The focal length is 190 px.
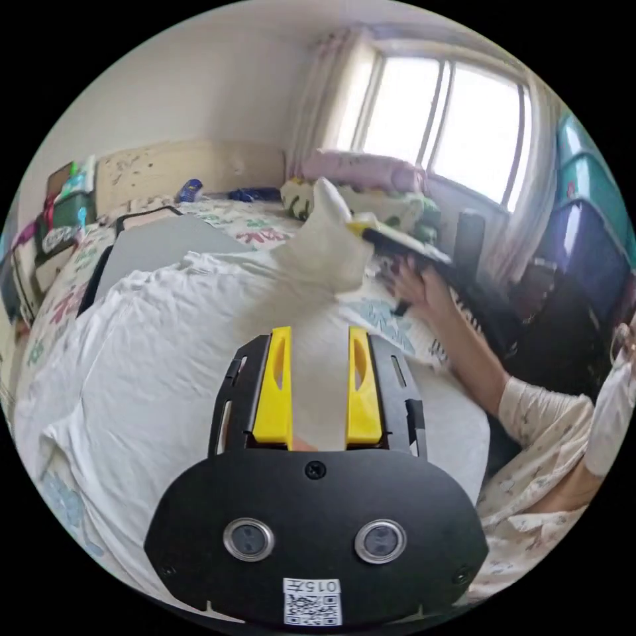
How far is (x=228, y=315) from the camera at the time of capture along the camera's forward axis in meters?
0.309

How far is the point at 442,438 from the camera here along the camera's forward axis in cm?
20.5

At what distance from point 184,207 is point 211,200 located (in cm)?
37.9

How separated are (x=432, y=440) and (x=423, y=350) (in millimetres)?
215

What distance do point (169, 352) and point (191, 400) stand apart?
0.093 metres

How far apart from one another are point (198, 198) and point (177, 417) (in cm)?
199.9

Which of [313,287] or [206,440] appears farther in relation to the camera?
[313,287]

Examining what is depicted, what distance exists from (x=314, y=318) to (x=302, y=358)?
0.324 ft

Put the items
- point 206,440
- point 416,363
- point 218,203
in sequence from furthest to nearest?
point 218,203
point 416,363
point 206,440

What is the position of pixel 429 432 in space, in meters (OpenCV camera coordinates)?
(0.153, 0.156, 0.210)

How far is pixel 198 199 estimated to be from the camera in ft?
4.265

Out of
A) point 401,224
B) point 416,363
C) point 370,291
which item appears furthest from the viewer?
point 401,224

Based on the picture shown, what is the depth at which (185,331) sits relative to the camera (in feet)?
0.843

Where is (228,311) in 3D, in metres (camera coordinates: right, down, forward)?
(-0.170, -0.020, 0.315)

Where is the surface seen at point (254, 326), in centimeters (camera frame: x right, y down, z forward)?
(-11.5, 0.7, 30.4)

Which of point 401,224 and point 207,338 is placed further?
point 401,224

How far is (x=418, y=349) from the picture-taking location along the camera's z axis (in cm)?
37.6

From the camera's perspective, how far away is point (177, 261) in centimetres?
42.4

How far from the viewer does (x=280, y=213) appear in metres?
1.203

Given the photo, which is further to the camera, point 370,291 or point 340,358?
point 370,291

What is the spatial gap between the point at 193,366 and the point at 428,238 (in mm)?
1117

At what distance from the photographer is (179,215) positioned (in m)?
0.861

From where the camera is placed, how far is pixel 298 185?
43.38 inches
